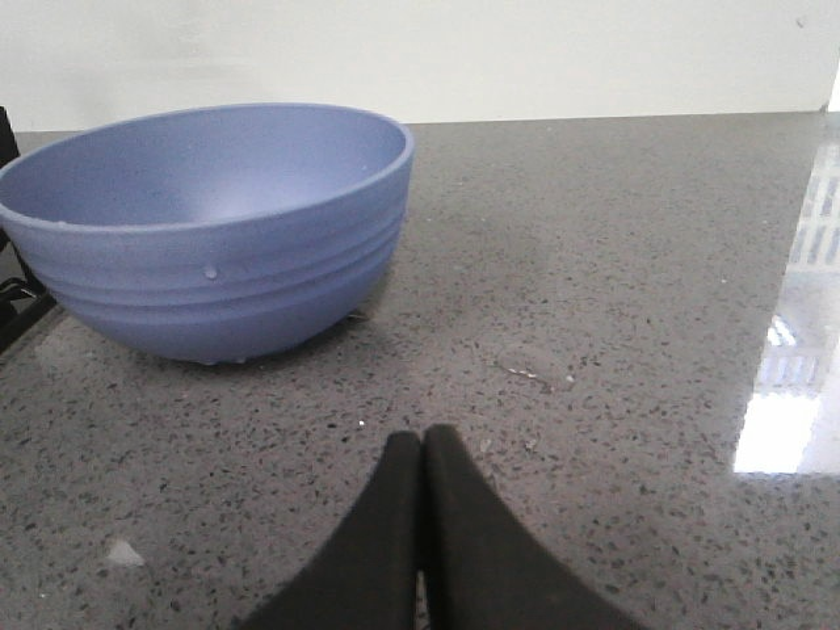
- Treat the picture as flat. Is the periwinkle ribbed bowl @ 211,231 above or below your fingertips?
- In the picture, the periwinkle ribbed bowl @ 211,231 is above the fingertips.
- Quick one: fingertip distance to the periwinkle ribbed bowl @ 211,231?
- Around 0.100 m to the periwinkle ribbed bowl @ 211,231.
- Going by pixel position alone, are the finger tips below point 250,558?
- No.
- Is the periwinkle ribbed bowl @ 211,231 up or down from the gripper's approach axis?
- For pointing at the periwinkle ribbed bowl @ 211,231, the required vertical shift in the gripper's frame is up.
